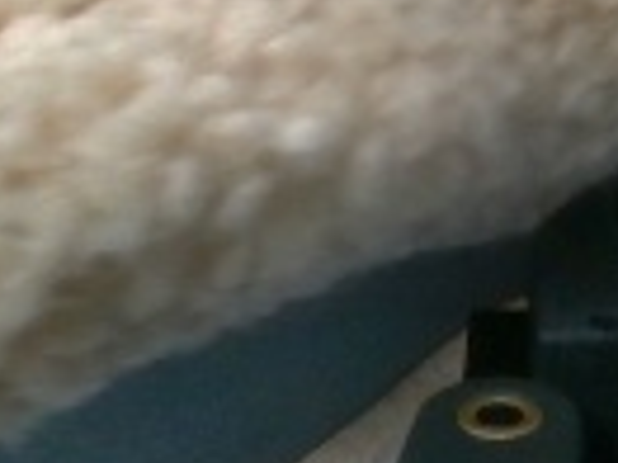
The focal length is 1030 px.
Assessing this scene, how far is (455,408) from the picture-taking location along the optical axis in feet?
0.239

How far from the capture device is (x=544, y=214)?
9.0 centimetres

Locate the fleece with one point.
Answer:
(228, 92)

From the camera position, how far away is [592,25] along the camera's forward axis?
2.98 inches

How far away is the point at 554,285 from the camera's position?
0.267ft

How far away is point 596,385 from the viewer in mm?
76

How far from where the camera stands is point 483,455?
0.068 meters

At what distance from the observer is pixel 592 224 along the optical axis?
91 millimetres

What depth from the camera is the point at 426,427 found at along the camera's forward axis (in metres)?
0.072
